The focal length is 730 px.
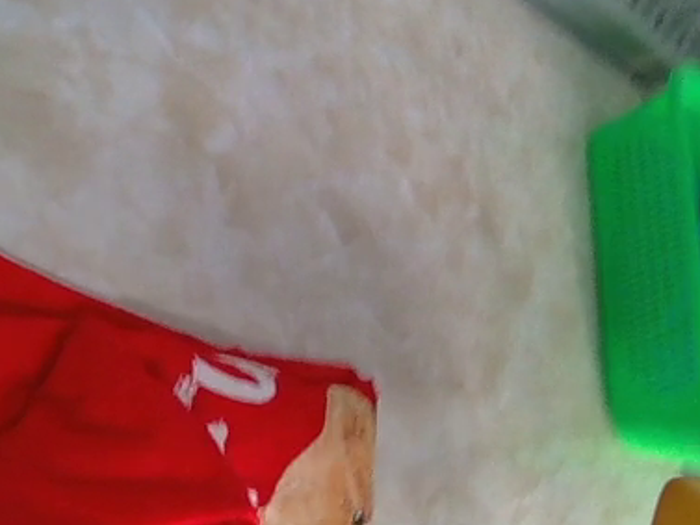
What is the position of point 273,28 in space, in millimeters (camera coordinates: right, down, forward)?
(-45, -138, 426)

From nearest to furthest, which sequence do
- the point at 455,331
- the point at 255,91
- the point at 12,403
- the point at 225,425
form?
the point at 12,403
the point at 225,425
the point at 255,91
the point at 455,331

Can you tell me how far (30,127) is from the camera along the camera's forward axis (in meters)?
0.30

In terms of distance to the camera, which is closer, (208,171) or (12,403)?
(12,403)

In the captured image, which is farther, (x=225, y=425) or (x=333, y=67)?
(x=333, y=67)

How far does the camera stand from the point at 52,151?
311 millimetres

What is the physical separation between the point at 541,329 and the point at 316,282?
258 mm

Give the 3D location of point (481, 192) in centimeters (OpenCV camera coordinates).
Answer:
(10.0, -5.4, 57.1)

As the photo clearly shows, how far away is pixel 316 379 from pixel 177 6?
21.1cm

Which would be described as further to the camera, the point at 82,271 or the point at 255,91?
the point at 255,91

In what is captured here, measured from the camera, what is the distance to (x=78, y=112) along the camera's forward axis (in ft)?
1.06

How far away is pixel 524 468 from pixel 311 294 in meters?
0.25

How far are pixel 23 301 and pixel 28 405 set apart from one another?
43mm

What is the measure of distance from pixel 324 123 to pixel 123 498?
0.26m

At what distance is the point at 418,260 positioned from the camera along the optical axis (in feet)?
1.64

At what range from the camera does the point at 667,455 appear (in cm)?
63.8

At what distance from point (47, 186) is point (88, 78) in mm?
58

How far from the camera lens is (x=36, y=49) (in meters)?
0.31

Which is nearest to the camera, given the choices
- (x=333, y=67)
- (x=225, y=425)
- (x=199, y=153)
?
(x=225, y=425)

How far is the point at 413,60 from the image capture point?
0.53 m

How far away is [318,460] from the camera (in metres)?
0.36

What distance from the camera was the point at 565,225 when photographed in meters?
0.67

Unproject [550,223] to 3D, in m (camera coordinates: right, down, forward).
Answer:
(0.172, -0.034, 0.648)
